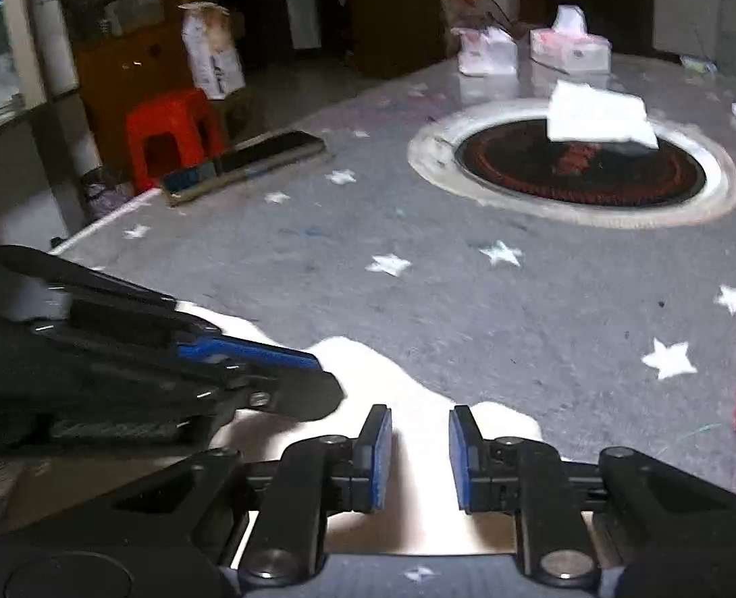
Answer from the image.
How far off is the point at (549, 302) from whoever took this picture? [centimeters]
25.1 cm
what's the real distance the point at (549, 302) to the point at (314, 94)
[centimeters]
359.9 cm
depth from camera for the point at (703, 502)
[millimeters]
58 mm
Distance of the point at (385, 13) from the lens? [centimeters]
335.7 cm
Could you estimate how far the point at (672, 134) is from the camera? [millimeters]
445 mm
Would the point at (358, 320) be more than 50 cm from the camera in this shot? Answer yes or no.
no
